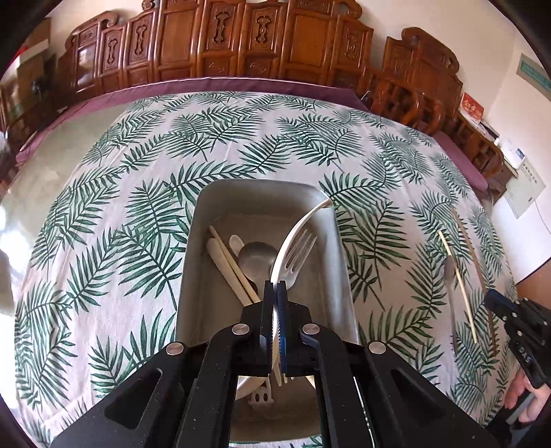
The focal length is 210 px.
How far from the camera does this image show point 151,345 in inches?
5.82

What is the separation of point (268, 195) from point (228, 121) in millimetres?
246

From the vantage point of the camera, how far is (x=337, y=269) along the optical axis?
0.171 metres

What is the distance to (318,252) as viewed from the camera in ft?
0.717

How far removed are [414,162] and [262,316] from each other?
0.484 metres

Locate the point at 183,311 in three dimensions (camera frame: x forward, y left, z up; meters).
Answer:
(0.132, 0.064, -0.054)

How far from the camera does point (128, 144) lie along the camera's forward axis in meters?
0.294

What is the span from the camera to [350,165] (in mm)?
326

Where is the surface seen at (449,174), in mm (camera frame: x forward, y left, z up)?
(412, -474, 162)

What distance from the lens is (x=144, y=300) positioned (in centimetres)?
16.9

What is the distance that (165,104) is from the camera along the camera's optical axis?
0.393 m

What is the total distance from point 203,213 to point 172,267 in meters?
0.065

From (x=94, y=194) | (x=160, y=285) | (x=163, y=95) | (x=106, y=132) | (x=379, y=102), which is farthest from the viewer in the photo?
(x=379, y=102)

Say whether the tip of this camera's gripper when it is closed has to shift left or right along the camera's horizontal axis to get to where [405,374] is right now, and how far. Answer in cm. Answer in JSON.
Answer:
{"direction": "right", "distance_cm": 4.4}

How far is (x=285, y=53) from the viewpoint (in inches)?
31.79

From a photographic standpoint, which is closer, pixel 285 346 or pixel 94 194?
pixel 285 346

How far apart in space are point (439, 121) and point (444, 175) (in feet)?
1.248

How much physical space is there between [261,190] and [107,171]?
0.269m

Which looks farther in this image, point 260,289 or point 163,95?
point 163,95

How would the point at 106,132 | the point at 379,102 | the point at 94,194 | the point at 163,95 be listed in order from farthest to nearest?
the point at 379,102, the point at 163,95, the point at 106,132, the point at 94,194

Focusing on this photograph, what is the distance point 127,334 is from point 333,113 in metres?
0.569

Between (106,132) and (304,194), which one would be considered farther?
(106,132)

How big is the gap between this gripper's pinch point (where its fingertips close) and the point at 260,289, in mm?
59

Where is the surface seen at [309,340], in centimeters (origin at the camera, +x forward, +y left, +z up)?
(7.3, -1.3, -4.1)

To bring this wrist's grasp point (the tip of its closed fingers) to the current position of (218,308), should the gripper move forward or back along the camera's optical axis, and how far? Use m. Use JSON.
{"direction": "forward", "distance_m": 0.046}

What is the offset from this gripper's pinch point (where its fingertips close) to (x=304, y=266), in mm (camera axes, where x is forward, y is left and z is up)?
(81, -30, 3)

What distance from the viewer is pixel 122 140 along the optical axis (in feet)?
0.996
